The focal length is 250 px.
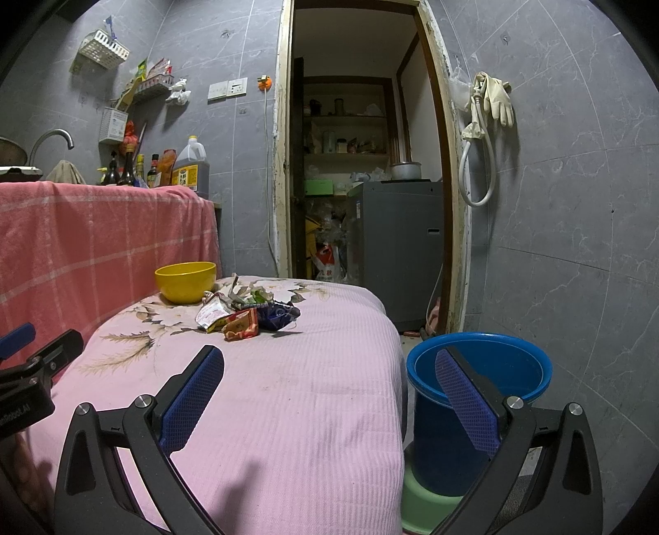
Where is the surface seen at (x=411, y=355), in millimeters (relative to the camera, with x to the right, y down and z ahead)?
(151, 144, 418)

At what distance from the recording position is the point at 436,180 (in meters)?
1.36

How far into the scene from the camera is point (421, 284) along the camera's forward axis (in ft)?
4.26

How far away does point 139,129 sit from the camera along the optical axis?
2.540ft

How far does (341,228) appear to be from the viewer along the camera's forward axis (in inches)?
70.53

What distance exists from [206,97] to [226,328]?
1.00 metres

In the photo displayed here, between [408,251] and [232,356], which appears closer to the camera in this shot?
[232,356]

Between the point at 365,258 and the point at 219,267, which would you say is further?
the point at 365,258

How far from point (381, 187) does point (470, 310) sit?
72.7cm

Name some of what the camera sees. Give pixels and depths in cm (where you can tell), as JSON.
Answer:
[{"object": "crumpled wrappers", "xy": [247, 315], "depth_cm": 30.7}, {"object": "grey wall tiles", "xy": [577, 206]}, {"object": "blue bucket", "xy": [478, 371]}]

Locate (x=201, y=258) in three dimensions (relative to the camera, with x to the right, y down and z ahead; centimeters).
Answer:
(-37.4, -4.6, 69.0)

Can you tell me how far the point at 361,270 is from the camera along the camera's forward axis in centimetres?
133.0

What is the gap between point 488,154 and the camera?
754 millimetres

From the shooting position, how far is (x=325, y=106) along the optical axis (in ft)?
6.34

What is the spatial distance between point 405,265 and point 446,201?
421mm

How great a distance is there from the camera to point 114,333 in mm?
254

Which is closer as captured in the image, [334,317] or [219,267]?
[334,317]

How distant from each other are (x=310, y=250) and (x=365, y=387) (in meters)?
1.62
